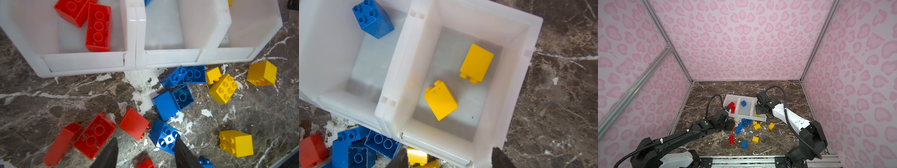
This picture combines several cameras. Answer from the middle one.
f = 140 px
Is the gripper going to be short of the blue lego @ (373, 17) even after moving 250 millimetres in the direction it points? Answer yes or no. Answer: no
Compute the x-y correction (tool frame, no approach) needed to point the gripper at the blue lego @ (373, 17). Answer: left 98 millimetres / up 75 millimetres
